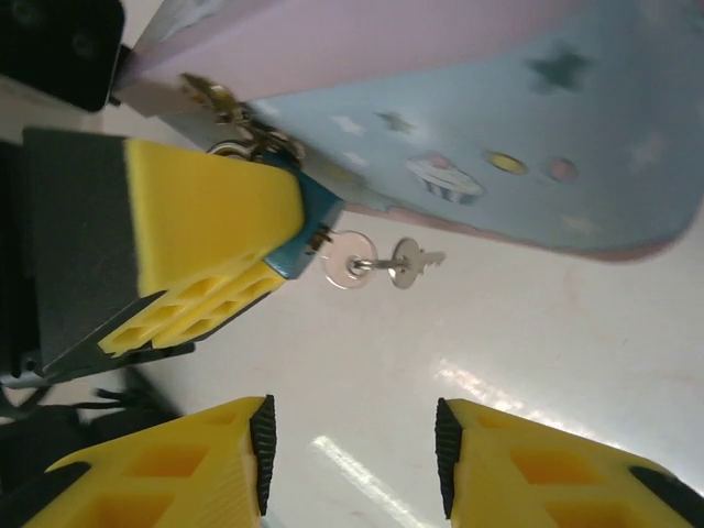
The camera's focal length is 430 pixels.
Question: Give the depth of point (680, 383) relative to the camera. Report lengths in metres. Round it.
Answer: Depth: 0.14 metres.

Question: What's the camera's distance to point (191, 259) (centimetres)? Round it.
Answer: Around 9 centimetres.

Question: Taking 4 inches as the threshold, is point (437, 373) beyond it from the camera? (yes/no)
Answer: Yes

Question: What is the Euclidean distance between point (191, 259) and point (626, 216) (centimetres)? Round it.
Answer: I get 8 centimetres.

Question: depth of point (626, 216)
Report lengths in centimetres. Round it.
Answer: It's about 7 centimetres away.

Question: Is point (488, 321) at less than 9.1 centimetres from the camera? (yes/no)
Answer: No

